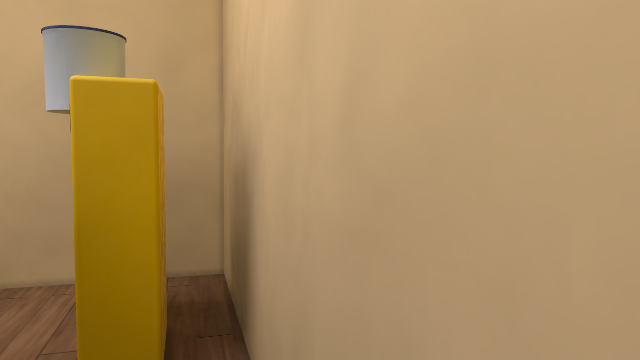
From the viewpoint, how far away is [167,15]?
2204 millimetres

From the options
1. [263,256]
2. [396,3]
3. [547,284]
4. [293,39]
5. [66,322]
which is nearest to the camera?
[547,284]

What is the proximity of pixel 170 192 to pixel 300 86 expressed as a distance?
1676mm

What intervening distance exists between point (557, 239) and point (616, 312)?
4.5 centimetres

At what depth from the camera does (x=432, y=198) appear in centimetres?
36.1

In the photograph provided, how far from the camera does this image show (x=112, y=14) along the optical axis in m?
2.134

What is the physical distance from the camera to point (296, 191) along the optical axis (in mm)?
805

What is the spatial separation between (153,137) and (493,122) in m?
1.114

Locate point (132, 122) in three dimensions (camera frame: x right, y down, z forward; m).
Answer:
(-0.509, -0.156, 1.224)

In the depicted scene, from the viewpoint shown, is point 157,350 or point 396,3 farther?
point 157,350

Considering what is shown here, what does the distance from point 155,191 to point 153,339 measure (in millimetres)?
422

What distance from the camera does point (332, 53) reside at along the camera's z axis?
1.973 feet

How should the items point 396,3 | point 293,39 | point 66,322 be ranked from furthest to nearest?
1. point 66,322
2. point 293,39
3. point 396,3

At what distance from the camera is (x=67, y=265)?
7.074 feet

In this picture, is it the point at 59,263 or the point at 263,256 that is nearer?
the point at 263,256

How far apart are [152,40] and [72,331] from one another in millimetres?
1353

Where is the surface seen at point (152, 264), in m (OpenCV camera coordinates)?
(-0.470, 0.237, 1.265)

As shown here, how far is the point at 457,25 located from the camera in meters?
0.326

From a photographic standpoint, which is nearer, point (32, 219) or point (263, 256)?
point (263, 256)

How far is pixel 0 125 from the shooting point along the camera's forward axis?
80.19 inches

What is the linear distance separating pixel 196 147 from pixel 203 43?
0.522 metres

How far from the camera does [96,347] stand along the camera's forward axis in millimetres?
1239

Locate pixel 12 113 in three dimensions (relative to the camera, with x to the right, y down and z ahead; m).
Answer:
(-1.396, -0.302, 2.047)
